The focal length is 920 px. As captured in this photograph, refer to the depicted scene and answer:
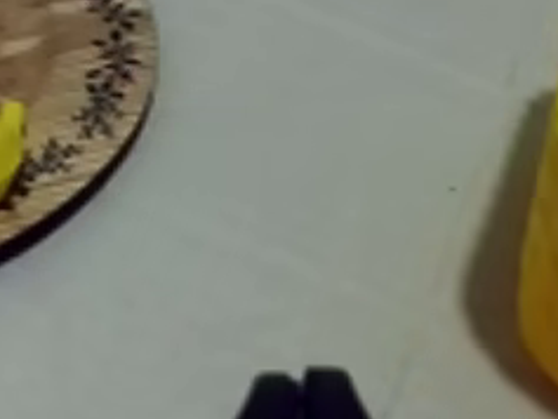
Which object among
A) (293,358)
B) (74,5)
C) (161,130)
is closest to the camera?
(293,358)

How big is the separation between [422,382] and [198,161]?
5.15 inches

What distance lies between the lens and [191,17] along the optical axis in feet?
1.477

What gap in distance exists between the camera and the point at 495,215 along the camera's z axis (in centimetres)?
39.4

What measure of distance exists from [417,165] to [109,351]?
0.553 feet

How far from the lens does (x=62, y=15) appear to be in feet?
1.379

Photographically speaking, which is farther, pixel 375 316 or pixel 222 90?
pixel 222 90

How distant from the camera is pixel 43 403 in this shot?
290 mm

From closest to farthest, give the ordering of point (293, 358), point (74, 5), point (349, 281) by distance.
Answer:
point (293, 358)
point (349, 281)
point (74, 5)

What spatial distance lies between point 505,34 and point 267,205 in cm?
20.7

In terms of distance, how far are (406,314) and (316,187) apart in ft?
0.231

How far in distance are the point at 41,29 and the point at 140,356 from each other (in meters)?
0.183

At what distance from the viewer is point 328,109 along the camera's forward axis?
0.422m

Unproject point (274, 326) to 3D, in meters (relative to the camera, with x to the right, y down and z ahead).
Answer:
(-0.002, 0.042, 0.331)

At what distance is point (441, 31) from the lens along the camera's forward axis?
486mm

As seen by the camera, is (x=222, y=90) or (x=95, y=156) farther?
(x=222, y=90)

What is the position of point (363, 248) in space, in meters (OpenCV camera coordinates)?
(0.034, 0.016, 0.366)

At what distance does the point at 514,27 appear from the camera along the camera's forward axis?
19.91 inches

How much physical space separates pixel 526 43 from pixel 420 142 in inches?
4.83

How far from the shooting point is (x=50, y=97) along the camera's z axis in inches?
14.89

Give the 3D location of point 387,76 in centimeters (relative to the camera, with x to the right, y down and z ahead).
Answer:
(5.3, -6.6, 44.8)

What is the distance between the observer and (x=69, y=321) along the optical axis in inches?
12.40

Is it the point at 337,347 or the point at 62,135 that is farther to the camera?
the point at 62,135
